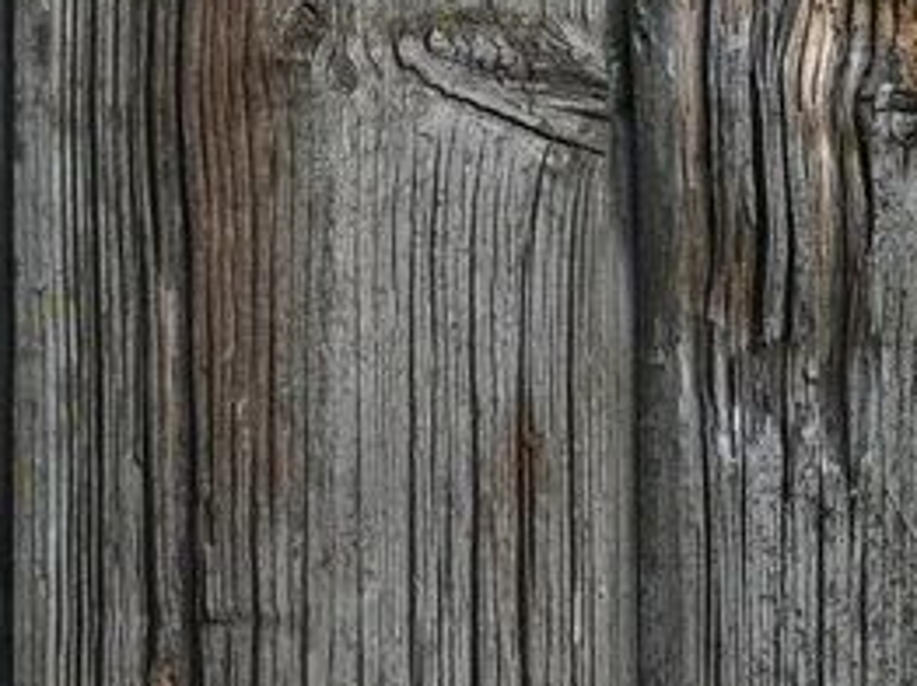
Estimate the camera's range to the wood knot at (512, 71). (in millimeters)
Approximately 728 millimeters
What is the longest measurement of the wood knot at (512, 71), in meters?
Approximately 0.054 meters
